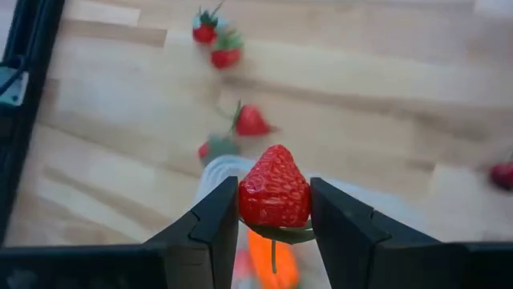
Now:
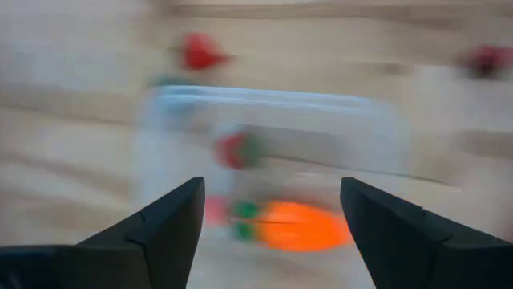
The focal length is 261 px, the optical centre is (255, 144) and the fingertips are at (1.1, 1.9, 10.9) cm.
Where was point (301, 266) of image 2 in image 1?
out of view
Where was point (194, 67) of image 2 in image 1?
[241, 133]
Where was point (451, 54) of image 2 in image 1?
[474, 163]
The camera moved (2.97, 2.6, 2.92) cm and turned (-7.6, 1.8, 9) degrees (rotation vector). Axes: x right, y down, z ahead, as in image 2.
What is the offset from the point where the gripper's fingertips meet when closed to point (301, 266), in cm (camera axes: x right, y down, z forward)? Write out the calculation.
Match in image 1: out of view, so can't triangulate
Estimated depth ≈ 23.6 cm
Right of the camera = (x - centre x) × depth / focal length = (301 - 255) × 23.6 / 261 = 4.2 cm
Down from the camera = (y - centre y) × depth / focal length = (266 - 144) × 23.6 / 261 = 11.0 cm
From the fingertips = (right, down, depth) - fingertips = (4.2, 11.0, 23.6) - (1.1, 1.9, 10.9) = (3.1, 9.1, 12.7) cm
Between the fingers? no
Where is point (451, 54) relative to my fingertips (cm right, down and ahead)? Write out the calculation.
Match in image 1: (474, 163)
Lens distortion: small
With the camera's turn undone = (474, 163) rotated by (7.6, -1.8, -9) degrees = (460, 95)
Shift in y = 95 - 54 = 41 px
Pixels from centre = 95 - 144 = -49 px
Depth = (focal length × move down - pixels from centre × move ahead) / shift = (261 × 2.6 - (-49) × 2.92) / 41 = (678.6 - (-143.08)) / 41 = 821.68 / 41 = 20.0 cm
Right of the camera ≈ 15.3 cm
Down from the camera ≈ -7.0 cm
From the fingertips = (right, down, depth) - fingertips = (15.3, -7.0, 20.0) - (1.1, 1.9, 10.9) = (14.2, -8.9, 9.1) cm
Between the fingers? no
